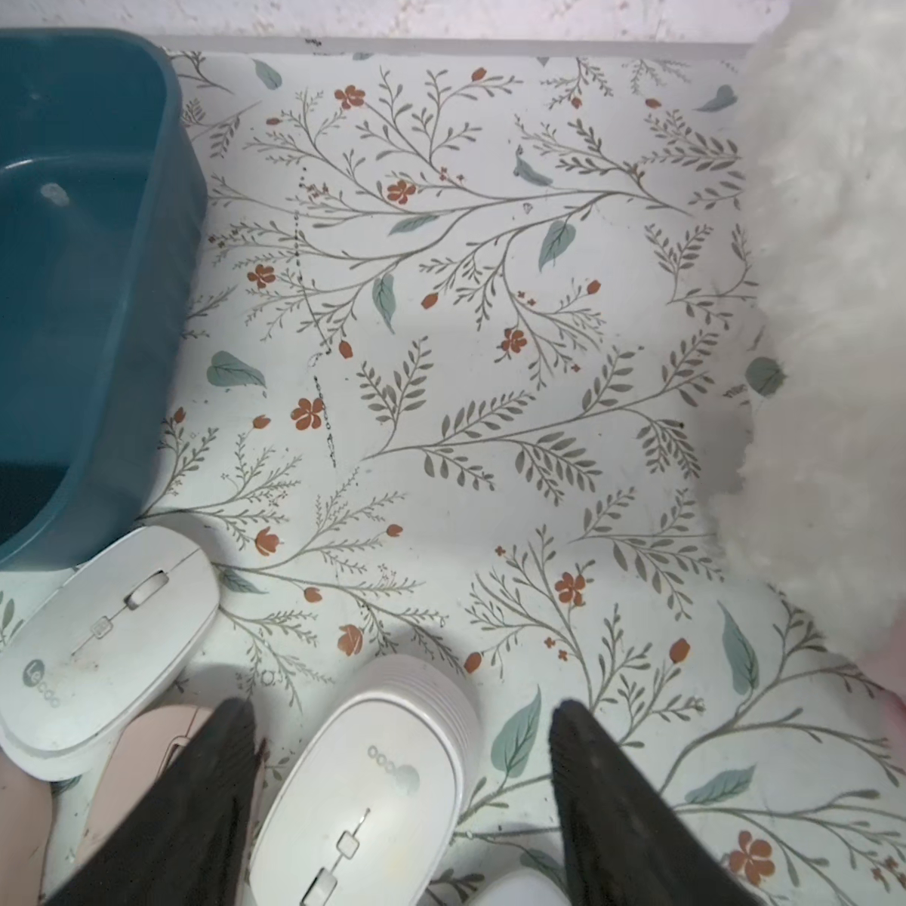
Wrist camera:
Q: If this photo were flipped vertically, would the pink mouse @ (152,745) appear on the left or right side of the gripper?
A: Left.
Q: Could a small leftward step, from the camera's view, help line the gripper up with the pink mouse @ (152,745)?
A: Yes.
